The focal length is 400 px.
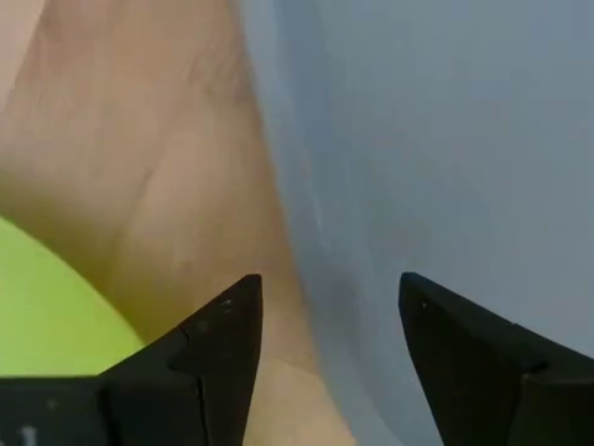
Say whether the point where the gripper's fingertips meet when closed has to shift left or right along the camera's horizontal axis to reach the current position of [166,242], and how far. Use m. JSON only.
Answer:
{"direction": "left", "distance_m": 0.052}

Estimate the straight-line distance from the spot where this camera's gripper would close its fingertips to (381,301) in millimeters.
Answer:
30

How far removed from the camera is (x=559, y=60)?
12.2 centimetres

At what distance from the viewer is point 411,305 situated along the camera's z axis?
0.095 meters

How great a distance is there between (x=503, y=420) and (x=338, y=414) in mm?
87

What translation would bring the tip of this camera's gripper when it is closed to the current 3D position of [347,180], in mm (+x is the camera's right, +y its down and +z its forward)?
(6, -34, 17)

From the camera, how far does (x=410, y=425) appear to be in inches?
5.51

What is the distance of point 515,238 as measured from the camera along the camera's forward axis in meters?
0.131

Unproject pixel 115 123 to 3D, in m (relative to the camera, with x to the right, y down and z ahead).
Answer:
(-0.056, -0.031, 0.122)

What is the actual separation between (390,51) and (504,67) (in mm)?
36

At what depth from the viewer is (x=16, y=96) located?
120 millimetres

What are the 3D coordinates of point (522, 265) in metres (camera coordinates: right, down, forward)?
(0.075, 0.014, 0.132)

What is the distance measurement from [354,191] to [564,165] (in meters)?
0.068

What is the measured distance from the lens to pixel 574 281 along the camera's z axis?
0.134m

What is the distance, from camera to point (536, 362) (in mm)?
60

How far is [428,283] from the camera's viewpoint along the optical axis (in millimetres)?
97

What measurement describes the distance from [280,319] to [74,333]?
0.212ft

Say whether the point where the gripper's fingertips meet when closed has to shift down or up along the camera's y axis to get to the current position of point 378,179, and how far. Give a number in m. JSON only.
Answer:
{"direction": "up", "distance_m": 0.034}

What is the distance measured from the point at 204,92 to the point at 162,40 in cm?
1.9

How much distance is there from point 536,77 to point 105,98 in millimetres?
132

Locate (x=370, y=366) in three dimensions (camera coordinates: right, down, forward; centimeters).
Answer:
(2.5, 4.9, 13.6)

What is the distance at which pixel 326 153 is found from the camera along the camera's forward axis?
0.125 m
